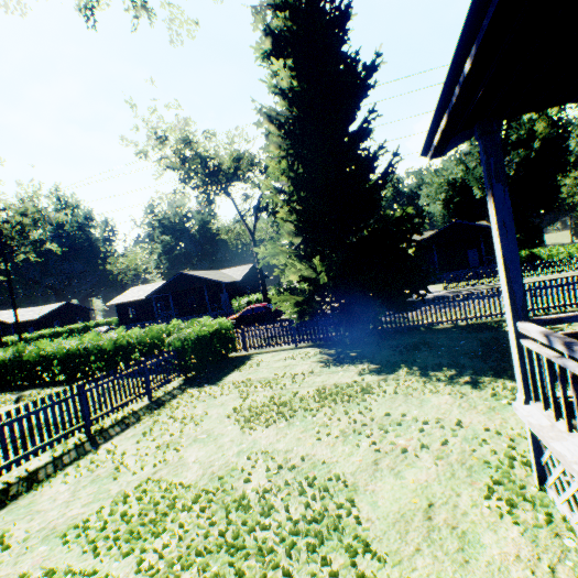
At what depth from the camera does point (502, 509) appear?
13.1ft

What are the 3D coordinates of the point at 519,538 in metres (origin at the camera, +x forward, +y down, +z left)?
(3.55, 2.57, -2.37)

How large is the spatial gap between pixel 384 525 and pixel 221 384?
8.58 m

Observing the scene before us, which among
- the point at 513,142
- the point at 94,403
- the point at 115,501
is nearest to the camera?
the point at 115,501

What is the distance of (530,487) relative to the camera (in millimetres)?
4271

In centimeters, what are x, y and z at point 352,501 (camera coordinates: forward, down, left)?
(462, 281, -85)

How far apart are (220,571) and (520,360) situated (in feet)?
13.8

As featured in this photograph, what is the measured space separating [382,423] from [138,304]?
51.5 m

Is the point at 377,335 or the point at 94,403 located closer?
the point at 94,403

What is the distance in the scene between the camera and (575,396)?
3059 millimetres

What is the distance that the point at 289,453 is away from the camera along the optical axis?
20.7 feet

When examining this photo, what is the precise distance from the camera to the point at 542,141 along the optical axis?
44345 millimetres

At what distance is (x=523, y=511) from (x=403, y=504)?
132 cm

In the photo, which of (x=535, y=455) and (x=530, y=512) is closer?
(x=530, y=512)

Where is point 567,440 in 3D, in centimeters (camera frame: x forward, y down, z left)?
(326, 144, -264)

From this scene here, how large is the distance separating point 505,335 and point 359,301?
5298mm

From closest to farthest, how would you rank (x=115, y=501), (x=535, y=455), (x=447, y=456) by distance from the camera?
(x=535, y=455) < (x=447, y=456) < (x=115, y=501)

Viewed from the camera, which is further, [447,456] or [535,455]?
[447,456]

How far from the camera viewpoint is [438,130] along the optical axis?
3976mm

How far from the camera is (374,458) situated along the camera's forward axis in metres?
5.59

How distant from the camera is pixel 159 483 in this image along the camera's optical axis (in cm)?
605

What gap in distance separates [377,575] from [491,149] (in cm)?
477

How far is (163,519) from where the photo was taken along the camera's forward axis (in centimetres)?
497
